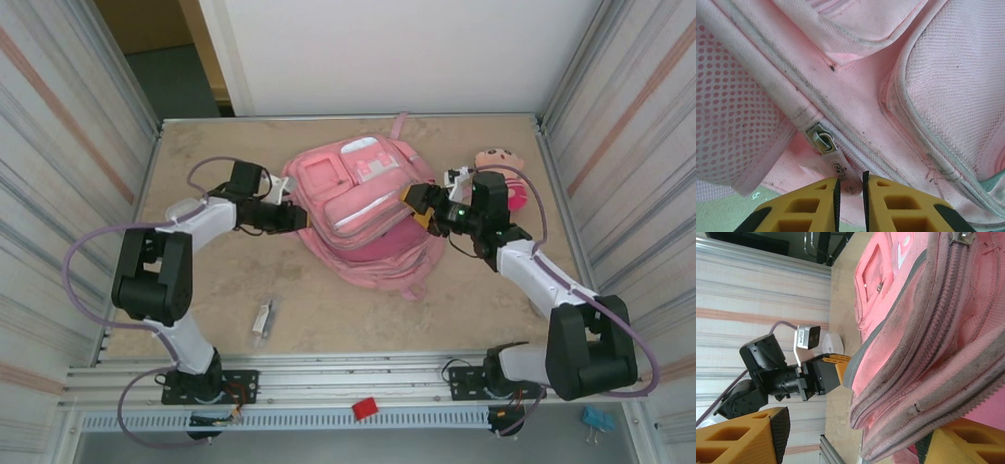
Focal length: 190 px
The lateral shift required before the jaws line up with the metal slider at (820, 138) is 1.4 centimeters to the left.
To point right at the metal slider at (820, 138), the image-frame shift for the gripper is up.
